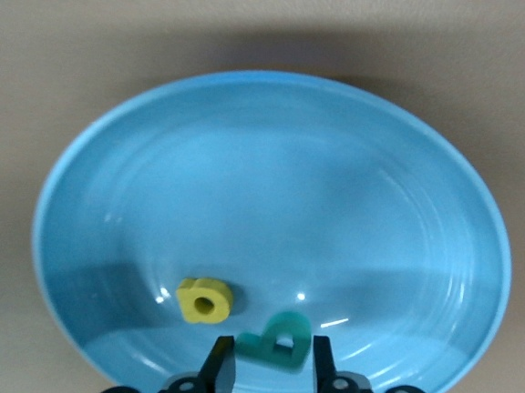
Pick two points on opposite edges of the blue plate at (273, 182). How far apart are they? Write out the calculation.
Real size: about 17.7 cm
Edges: (34, 233), (505, 233)
Size in the image = 505 - 34 = 471 px
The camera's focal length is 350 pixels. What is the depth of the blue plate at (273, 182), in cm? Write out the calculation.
Distance = focal length * real size / size in the image = 350 * 17.7 / 471 = 13.2 cm
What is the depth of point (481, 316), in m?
0.15
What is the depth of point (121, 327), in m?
0.18
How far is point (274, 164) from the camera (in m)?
0.14
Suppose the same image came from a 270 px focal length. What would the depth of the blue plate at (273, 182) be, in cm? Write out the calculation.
Distance = focal length * real size / size in the image = 270 * 17.7 / 471 = 10.1 cm
